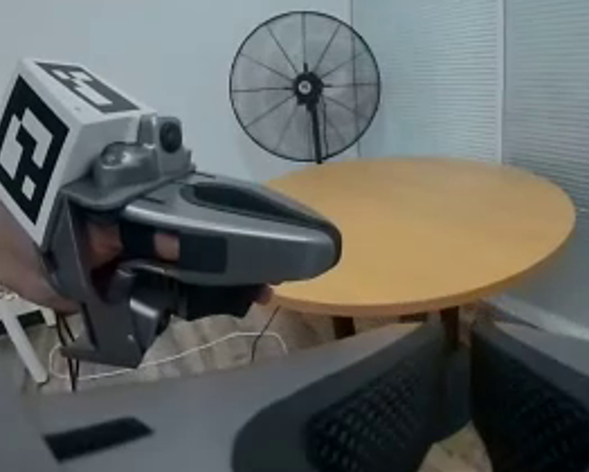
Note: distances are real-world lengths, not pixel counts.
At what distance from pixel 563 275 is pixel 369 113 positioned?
1236 millimetres

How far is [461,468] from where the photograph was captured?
33.81 inches

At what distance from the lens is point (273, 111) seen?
173.2 centimetres

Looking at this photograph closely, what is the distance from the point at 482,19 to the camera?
38.12 inches

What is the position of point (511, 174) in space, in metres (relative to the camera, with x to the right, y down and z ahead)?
(0.676, -0.182, 0.924)

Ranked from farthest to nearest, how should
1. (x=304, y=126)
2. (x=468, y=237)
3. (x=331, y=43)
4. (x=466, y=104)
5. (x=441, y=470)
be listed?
(x=304, y=126), (x=331, y=43), (x=466, y=104), (x=441, y=470), (x=468, y=237)

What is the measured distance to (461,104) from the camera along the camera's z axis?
1208mm

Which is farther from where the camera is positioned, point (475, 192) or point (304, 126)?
point (304, 126)

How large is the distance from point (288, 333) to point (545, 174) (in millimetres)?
1254

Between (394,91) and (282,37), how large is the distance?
63.4 cm

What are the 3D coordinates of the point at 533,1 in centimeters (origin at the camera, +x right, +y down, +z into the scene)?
(72.7, -78.0, 75.2)

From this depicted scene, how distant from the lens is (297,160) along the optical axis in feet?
6.023

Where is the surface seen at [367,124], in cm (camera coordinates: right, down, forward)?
(35.8, -58.3, 173.4)

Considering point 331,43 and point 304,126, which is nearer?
point 331,43

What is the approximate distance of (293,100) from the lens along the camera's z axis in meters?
1.734

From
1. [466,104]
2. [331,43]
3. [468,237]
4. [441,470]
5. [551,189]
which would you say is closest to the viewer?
[468,237]

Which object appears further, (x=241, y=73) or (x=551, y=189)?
(x=241, y=73)

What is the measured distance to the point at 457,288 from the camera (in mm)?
484

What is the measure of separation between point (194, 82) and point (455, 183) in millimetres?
1487

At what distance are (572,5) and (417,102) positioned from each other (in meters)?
0.856

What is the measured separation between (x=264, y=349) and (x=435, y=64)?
1.426 meters

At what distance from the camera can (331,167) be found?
1298 millimetres

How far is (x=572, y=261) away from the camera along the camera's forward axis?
97.2cm
